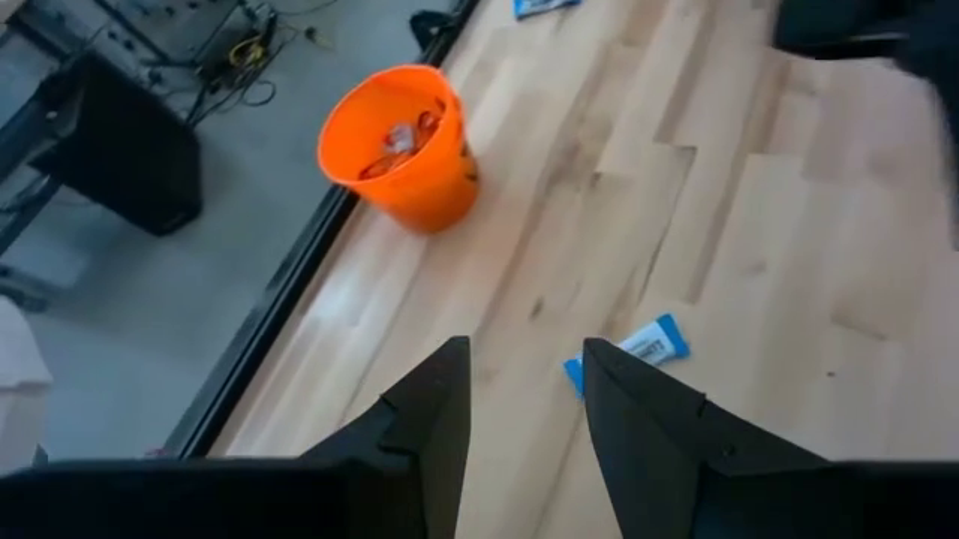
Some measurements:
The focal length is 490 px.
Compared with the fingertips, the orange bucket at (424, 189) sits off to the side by 6.7 centimetres to the left.
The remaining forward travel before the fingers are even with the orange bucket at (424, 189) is 36.3 centimetres.
